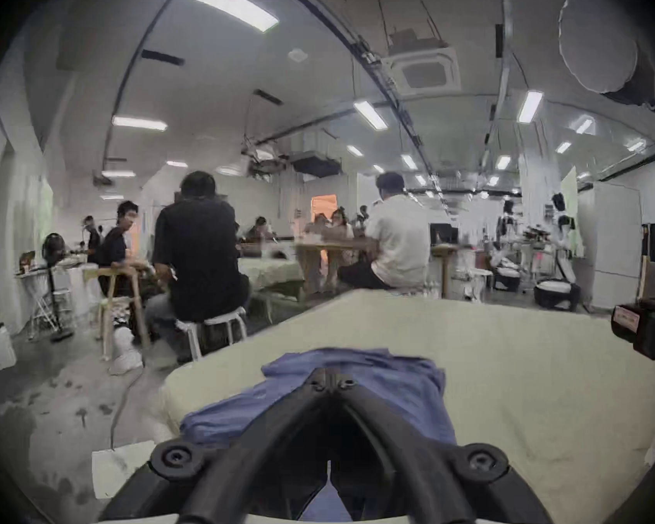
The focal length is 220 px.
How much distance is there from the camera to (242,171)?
23.406ft

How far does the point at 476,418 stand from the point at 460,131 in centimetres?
843.1

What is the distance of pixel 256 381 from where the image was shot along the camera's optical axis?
0.464m

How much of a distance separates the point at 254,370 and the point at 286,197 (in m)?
7.826

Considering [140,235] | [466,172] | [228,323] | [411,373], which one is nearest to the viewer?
[411,373]

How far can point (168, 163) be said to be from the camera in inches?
211.17

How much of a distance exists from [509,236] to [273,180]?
755.3 cm

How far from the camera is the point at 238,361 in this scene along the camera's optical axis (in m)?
0.549

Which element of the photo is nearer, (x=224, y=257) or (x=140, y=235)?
(x=224, y=257)

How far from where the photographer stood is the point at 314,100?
212.62 inches

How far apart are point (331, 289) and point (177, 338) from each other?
2.280m

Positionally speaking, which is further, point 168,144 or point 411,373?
point 168,144

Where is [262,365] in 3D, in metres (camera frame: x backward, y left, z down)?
(-0.538, 0.178, 0.279)

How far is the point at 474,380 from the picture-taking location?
0.413 m

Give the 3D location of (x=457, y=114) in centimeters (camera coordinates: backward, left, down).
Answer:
(-508.2, -396.9, -463.0)

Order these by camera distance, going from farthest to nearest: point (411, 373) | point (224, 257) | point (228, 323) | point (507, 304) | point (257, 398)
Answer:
1. point (507, 304)
2. point (228, 323)
3. point (224, 257)
4. point (411, 373)
5. point (257, 398)

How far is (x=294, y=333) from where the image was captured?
759 mm

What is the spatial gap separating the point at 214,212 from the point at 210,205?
1.76 inches

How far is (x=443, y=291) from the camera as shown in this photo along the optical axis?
180.6 centimetres

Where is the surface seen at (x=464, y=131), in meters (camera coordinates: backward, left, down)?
(-5.706, -4.600, -4.507)

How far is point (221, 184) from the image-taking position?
6326 millimetres

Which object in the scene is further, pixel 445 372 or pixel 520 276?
pixel 520 276

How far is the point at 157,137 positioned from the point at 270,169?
4175 millimetres
